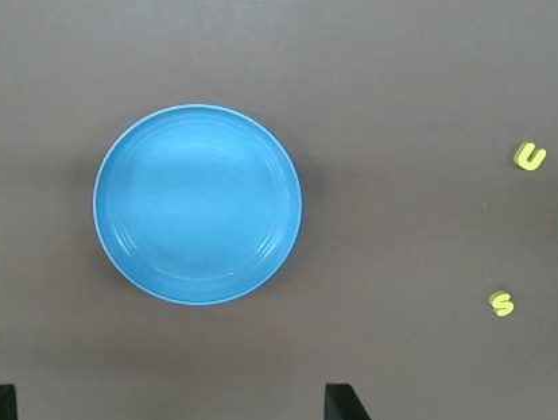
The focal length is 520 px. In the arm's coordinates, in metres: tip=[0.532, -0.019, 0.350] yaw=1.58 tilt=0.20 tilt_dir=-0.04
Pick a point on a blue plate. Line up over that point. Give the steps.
Blue plate: pixel (198, 199)
Spot straight below the gripper: (196, 158)
Error right in the image ≈ 0.002 m
Error up in the image ≈ -0.041 m
Image right, in the arm's axes = (cos(yaw), sin(yaw)) = (cos(1.58), sin(1.58)) = (-0.009, 1.000)
Image up, in the arm's axes = (-sin(yaw), cos(yaw)) = (-1.000, -0.009)
Move = error right × image right + error up × image up = 0.002 × (-0.009, 1.000) + (-0.041) × (-1.000, -0.009) = (0.041, 0.002) m
Target = tip + move = (0.532, -0.019) + (0.041, 0.002) = (0.573, -0.017) m
Length of the move = √(0.041² + 0.002²) = 0.041 m
Lined up before moving (within 0.02 m)? 0.041 ≥ 0.02, so no
